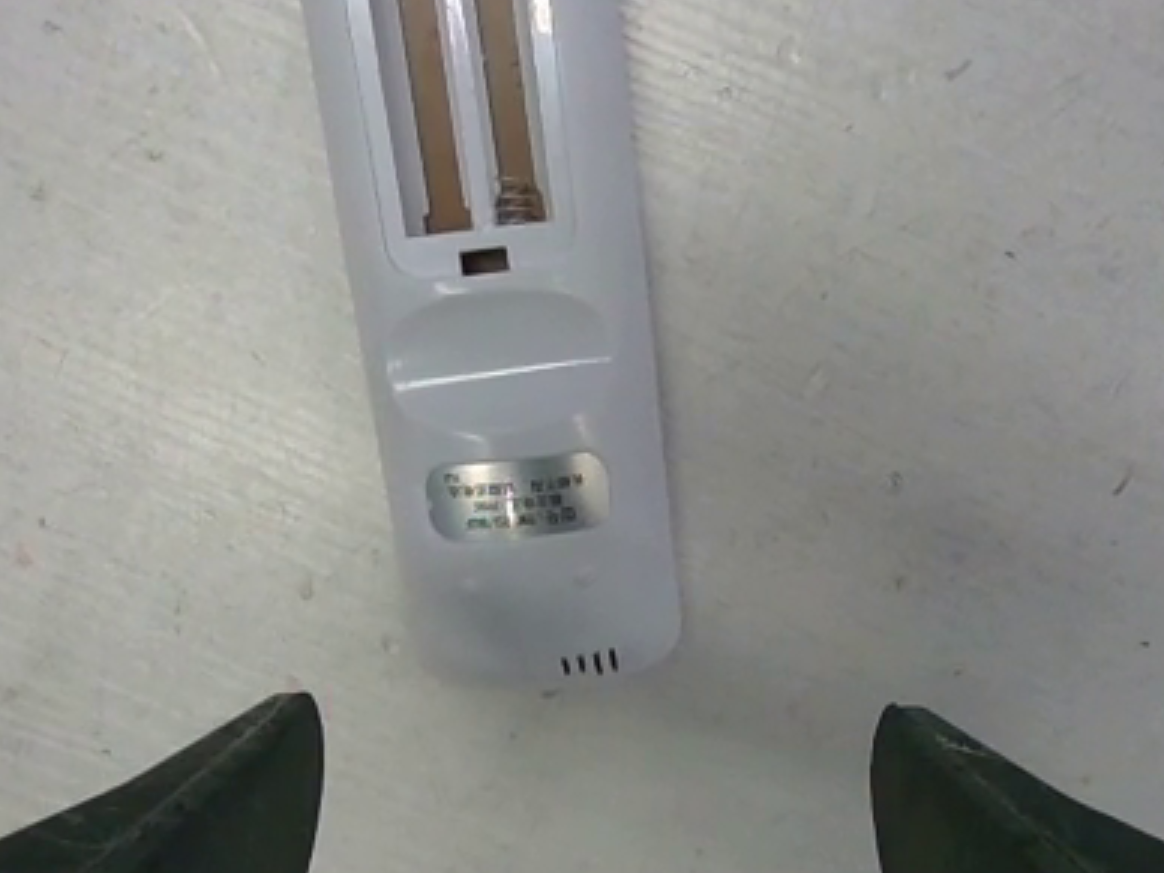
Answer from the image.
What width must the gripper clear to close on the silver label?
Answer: Approximately 1.1 cm.
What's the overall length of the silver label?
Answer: Approximately 2.7 cm.
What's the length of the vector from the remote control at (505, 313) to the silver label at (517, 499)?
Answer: Approximately 2.7 cm.
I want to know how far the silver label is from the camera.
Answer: Approximately 17.7 cm.
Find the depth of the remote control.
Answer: Approximately 17.2 cm.
